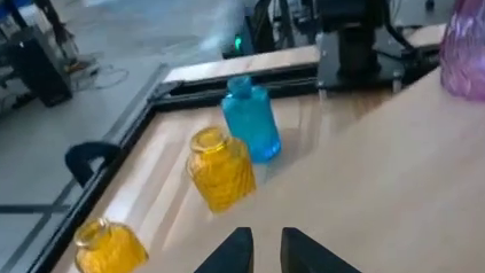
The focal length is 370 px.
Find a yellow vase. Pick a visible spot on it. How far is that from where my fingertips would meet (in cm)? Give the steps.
Where the fingertips would meet: pixel (271, 244), depth ~ 11.0 cm
Yellow vase: pixel (111, 251), depth ~ 34.1 cm
Forward = object depth - fingertip depth = 34.1 - 11.0 = 23.1 cm
Right of the fingertips ~ -12.6 cm
Down from the fingertips ~ 4.7 cm
Straight-line distance = sqrt(forward**2 + right**2 + down**2) = sqrt(23.1**2 + (-12.6)**2 + 4.7**2) = 26.7 cm
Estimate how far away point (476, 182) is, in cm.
20.3
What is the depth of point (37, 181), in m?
2.38
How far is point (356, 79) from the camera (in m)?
0.56
